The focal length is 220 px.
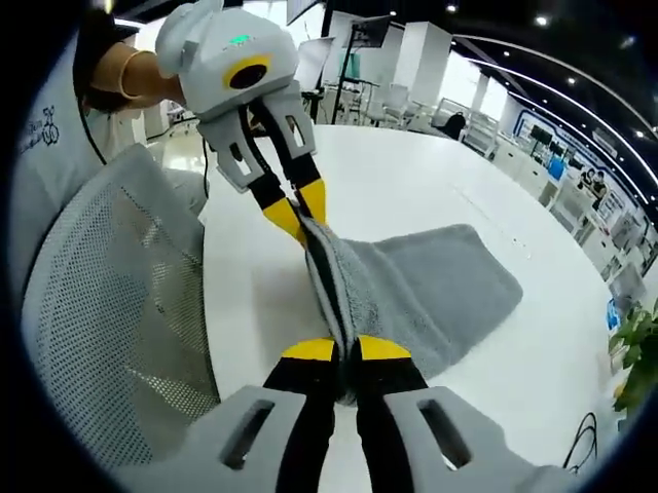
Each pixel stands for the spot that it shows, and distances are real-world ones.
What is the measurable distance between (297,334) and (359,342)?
118 mm

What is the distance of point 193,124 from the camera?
287.6 centimetres

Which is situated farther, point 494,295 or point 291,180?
point 494,295

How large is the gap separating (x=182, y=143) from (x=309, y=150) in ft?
11.178

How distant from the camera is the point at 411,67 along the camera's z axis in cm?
309.3

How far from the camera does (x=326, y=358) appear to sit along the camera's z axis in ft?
0.267

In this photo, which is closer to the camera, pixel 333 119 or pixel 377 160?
pixel 377 160

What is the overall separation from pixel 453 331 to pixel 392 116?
3421 mm

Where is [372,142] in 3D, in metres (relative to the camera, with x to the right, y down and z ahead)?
(0.105, -0.315, 0.652)

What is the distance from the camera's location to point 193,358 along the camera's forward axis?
15.4 cm

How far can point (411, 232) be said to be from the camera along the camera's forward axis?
1.117 feet

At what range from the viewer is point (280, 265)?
258mm

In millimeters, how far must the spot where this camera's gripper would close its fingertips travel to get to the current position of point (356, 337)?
15

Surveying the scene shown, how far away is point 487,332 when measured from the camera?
220 mm

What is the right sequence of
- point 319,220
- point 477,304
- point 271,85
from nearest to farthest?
point 271,85, point 319,220, point 477,304

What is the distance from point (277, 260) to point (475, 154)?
111.4 cm

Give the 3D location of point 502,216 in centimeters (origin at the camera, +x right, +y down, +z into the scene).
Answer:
(43.3, -6.2, 46.1)

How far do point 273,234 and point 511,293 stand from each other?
15.24 inches

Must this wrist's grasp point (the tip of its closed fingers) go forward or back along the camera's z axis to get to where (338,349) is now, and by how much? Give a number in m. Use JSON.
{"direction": "back", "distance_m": 0.026}

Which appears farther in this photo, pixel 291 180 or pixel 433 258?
pixel 433 258

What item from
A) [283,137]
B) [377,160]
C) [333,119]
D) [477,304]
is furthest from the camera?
[333,119]

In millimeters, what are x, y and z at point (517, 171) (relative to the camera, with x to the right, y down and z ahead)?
(2134, -822, 1866)

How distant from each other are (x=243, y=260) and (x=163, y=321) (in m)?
0.128

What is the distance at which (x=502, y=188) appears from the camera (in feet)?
2.061

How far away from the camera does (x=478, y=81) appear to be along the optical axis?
3662 millimetres

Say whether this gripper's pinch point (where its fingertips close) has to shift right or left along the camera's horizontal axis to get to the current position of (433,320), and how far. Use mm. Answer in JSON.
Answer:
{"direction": "right", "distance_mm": 96}

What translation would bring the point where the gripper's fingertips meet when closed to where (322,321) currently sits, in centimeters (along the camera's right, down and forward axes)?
(-3.0, 3.1, 8.6)
